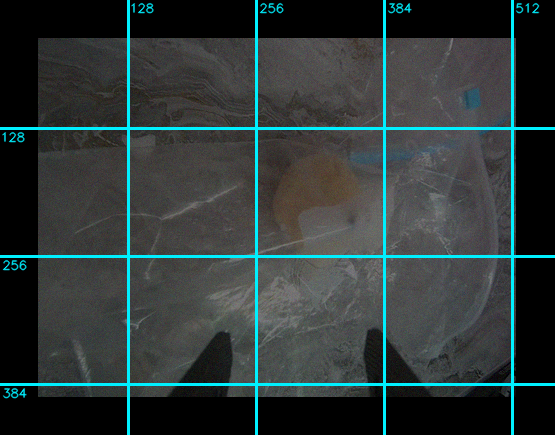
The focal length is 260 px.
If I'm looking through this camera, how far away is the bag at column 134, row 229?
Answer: 191mm
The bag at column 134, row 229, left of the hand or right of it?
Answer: Left
